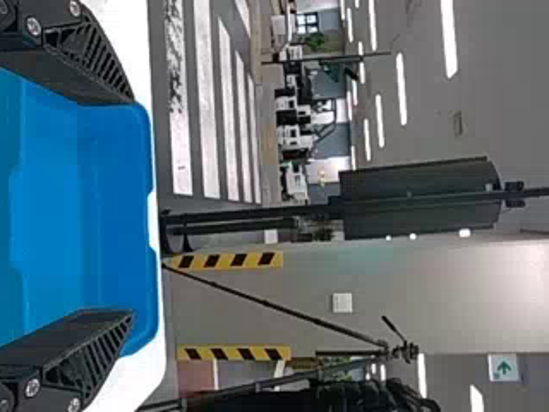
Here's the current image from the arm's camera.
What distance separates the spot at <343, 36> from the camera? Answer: about 7.51 m
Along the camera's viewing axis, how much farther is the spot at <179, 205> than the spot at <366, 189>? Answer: about 1.10 m
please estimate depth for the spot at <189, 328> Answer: about 2.59 m
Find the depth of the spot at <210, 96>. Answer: about 3.89 m
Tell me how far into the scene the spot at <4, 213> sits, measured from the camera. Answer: about 0.29 m
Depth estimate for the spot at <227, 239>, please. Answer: about 4.21 m
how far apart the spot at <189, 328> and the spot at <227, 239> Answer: about 1.69 m
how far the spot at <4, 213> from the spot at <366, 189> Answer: about 1.61 m
